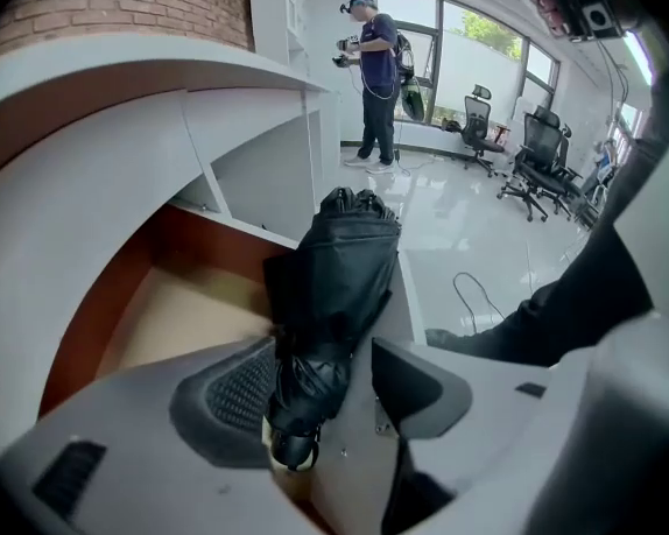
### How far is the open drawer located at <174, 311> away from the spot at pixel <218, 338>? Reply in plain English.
They're about 2.6 inches apart.

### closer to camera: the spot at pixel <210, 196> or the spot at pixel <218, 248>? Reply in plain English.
The spot at pixel <210, 196> is the nearer one.

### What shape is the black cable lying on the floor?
It is a thin line bent into a curved loop.

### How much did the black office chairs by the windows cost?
I can't tell what the chairs cost from this photo.

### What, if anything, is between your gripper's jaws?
A black folded umbrella is between my gripper's jaws.

